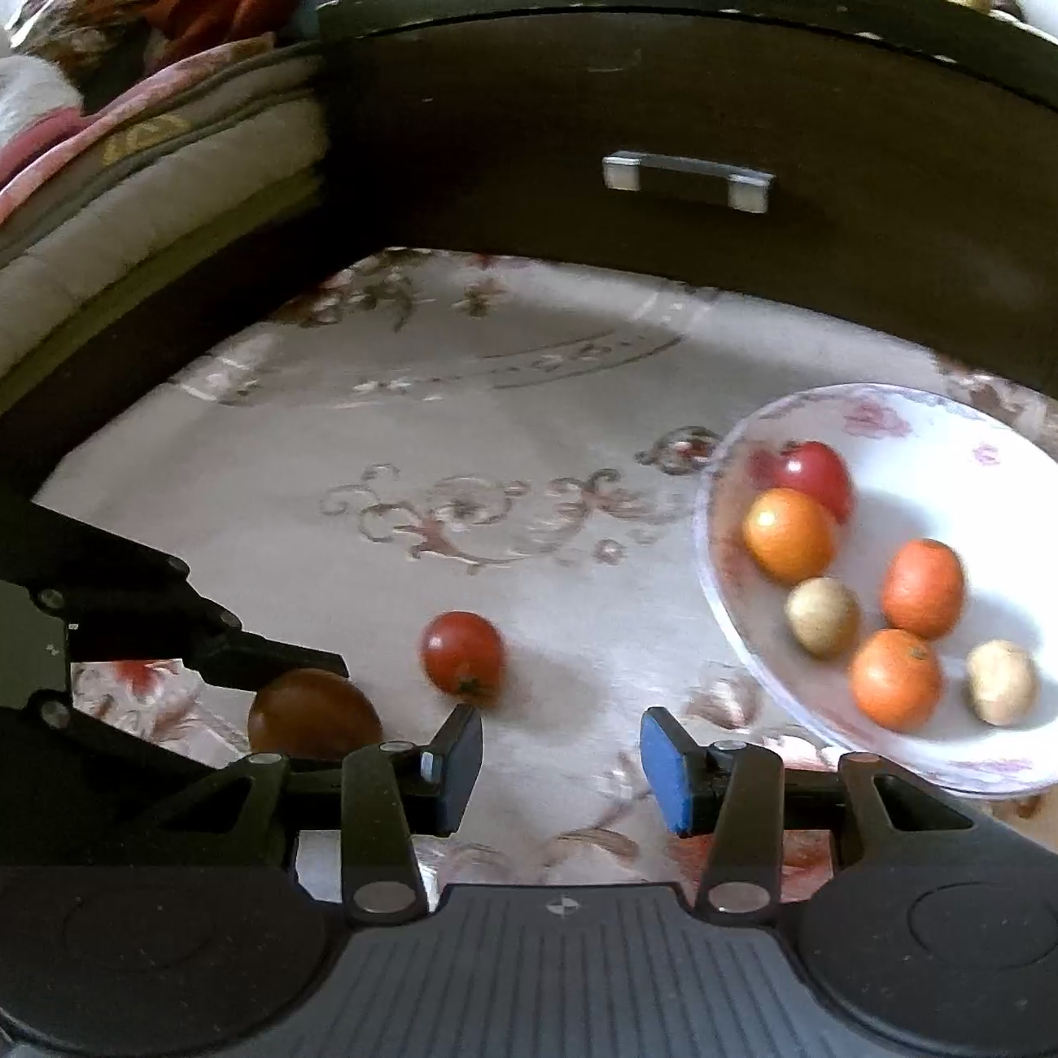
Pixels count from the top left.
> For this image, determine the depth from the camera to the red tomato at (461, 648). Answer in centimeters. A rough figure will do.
18 cm
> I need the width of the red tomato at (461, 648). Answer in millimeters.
27 mm
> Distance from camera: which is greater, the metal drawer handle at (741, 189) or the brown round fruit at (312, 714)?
the metal drawer handle
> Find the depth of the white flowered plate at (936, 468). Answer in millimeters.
216 mm
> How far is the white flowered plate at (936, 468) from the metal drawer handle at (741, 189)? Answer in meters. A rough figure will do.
0.16 m
